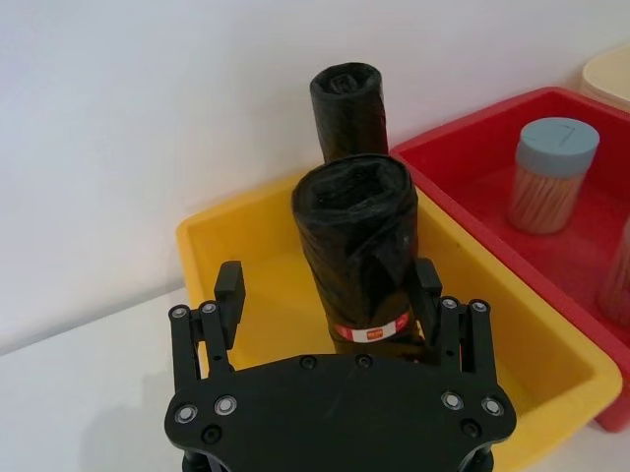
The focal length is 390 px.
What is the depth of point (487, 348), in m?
0.13
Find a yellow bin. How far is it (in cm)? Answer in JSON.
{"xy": [556, 376], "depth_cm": 20.0}
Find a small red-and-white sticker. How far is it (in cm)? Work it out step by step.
Position in the image: (370, 334)
Endpoints: (341, 335), (407, 324)
Size in the image = √((407 - 341)² + (335 - 324)²) = 67 px
Actual size ≈ 3.2 cm
Depth = focal length · actual size / size in the image = 390 · 3.2 / 67 = 18.6 cm
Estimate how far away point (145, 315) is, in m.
0.34
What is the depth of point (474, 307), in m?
0.15
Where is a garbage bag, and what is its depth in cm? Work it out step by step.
Position in the image: (346, 90)
Endpoints: (315, 115), (383, 106)
Size in the image = √((383 - 315)² + (115 - 106)²) = 69 px
Actual size ≈ 4.0 cm
Depth = focal length · actual size / size in the image = 390 · 4.0 / 69 = 22.6 cm
